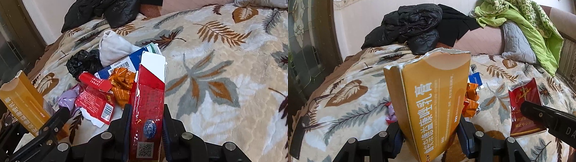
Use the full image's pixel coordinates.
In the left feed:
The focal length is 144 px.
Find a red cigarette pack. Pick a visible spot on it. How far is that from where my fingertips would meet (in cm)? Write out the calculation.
Where the fingertips would meet: pixel (145, 110), depth ≈ 12.9 cm
Red cigarette pack: pixel (147, 108), depth ≈ 9.9 cm
Ahead = object depth − fingertip depth = 9.9 − 12.9 = -3.0 cm
Right of the fingertips ≈ 0.1 cm
Down from the fingertips ≈ -1.0 cm
Total distance = √(ahead² + right² + down²) = √((-3.0)² + 0.1² + (-1.0)²) = 3.2 cm
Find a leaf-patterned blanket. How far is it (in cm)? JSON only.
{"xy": [240, 84], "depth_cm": 20.7}
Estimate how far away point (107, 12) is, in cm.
57.6
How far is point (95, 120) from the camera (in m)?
0.243
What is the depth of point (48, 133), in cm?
11.3
